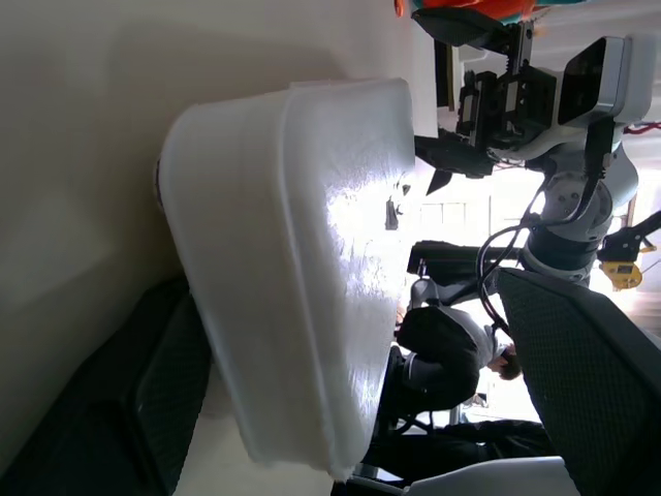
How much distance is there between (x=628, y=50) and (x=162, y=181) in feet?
0.837

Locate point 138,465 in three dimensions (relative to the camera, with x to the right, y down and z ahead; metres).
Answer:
(-0.029, 0.033, 0.062)

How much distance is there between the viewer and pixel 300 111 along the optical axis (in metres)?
0.064

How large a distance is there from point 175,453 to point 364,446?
3.8cm

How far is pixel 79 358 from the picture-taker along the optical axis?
0.245 ft

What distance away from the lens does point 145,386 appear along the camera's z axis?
59 millimetres

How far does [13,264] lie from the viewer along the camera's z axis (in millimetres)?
63

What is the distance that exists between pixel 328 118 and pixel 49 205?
5.0cm

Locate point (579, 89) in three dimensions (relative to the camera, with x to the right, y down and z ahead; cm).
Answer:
(14.3, -9.2, 23.1)

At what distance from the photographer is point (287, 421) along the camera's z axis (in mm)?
78

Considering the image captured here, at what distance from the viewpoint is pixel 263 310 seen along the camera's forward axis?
68 millimetres

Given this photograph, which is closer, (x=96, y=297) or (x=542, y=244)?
(x=96, y=297)

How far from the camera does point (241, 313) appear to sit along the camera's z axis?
0.229 ft

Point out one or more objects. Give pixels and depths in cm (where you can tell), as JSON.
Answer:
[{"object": "box", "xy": [301, 259], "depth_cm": 6.4}, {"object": "seated person", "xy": [454, 352]}]

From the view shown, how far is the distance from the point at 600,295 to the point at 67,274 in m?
0.096

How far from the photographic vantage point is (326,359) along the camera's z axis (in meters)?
0.070

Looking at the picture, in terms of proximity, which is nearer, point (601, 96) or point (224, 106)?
point (224, 106)
